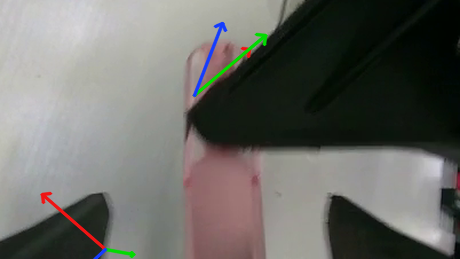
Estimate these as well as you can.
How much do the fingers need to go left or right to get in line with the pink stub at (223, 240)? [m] 0.004 meters to the right
